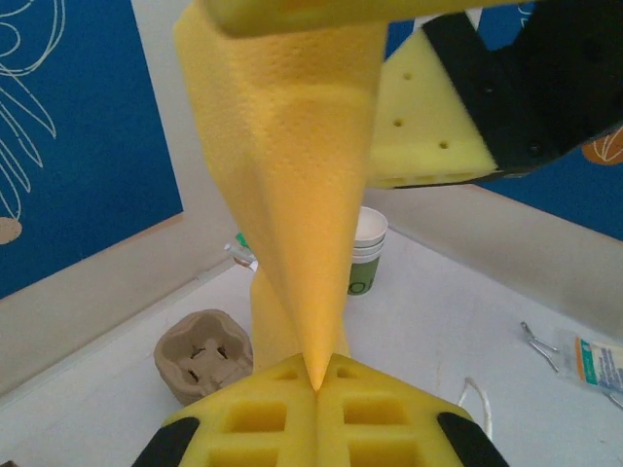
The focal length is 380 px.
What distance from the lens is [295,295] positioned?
0.267ft

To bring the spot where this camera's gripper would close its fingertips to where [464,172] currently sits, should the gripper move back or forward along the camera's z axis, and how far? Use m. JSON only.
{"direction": "forward", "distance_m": 0.037}

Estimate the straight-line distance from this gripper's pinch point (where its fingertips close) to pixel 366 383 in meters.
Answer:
0.022

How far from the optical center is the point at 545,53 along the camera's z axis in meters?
0.117

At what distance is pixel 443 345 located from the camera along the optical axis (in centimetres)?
58.2

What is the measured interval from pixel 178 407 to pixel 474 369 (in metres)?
0.416

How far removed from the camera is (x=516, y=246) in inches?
27.68

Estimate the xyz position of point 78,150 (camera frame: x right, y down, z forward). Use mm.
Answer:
(-297, -105, 482)

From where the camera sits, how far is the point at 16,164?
1.442ft

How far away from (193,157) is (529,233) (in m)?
0.592

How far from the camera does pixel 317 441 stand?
0.057 meters

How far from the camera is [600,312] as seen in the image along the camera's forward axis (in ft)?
2.129

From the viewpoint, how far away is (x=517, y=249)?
704mm

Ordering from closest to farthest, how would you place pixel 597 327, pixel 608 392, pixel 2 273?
pixel 2 273, pixel 608 392, pixel 597 327

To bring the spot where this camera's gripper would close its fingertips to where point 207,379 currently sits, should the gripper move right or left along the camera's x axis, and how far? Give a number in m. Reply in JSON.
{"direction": "left", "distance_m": 0.135}

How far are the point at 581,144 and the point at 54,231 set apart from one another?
1.880 ft

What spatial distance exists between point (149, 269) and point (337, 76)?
2.093 ft

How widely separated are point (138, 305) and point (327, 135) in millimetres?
671

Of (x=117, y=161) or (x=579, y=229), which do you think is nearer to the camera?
(x=117, y=161)

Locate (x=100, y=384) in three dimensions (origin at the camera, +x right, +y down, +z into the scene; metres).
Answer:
(-0.296, 0.213, 0.532)

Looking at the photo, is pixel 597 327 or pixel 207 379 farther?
pixel 597 327

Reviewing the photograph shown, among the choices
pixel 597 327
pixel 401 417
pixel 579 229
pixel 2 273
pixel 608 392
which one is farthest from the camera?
pixel 597 327

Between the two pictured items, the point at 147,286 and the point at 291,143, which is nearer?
the point at 291,143

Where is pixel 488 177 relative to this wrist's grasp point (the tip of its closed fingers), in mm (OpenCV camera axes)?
(61, -55, 42)

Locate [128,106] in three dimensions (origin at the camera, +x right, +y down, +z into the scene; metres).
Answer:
(-0.245, -0.168, 0.505)

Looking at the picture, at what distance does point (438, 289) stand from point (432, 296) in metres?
0.021

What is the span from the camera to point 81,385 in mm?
531
